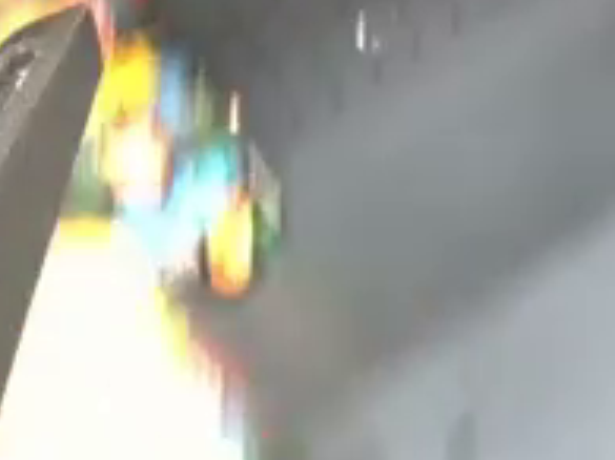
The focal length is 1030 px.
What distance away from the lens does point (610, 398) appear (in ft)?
1.254

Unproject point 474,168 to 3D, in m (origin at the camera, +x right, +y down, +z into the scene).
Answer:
(0.079, -0.029, 0.477)

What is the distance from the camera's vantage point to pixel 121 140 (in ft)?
1.323

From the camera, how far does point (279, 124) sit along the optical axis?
518mm

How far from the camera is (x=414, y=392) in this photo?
1.376ft

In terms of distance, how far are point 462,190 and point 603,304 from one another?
93mm

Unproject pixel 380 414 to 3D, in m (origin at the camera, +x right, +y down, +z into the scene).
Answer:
(0.030, 0.072, 0.420)

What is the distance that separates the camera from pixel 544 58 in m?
0.500

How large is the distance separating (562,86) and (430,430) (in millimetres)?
181

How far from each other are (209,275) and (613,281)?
0.575ft

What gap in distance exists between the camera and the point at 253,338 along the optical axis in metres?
0.468

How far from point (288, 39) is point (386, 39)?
5.4cm

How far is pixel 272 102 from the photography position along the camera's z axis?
0.509 metres

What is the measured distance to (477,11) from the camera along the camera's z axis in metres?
0.525

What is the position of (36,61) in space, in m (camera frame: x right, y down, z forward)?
(-0.028, -0.018, 0.110)

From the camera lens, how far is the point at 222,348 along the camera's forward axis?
0.471 meters
